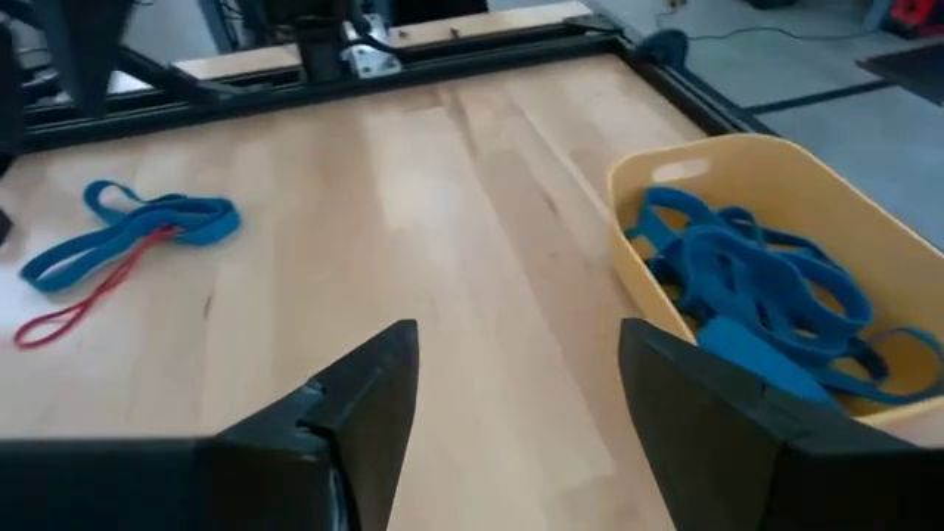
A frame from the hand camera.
Is the tool tip left of the yellow basket near 767,280? Reply YES or NO.
YES
Along the approach axis only, how far from the fingertips to the yellow basket near 767,280?
170 mm
